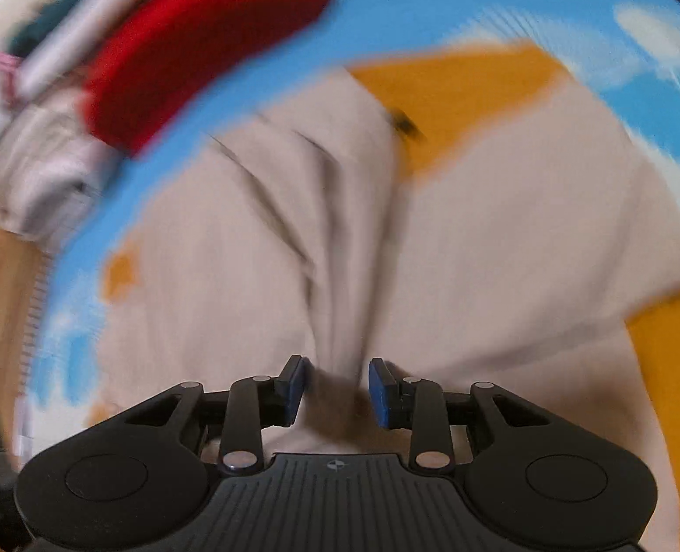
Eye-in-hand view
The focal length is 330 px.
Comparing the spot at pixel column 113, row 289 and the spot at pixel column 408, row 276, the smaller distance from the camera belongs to the spot at pixel column 408, row 276.
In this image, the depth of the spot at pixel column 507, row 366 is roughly 14 centimetres.
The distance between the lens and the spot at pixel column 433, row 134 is 22 centimetres.
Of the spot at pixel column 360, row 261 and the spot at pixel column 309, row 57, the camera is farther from the spot at pixel column 309, row 57.
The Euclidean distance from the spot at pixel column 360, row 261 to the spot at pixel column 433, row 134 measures 12 centimetres.
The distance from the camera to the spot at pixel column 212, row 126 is 50 centimetres.
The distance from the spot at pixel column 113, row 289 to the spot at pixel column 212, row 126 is 32 centimetres.
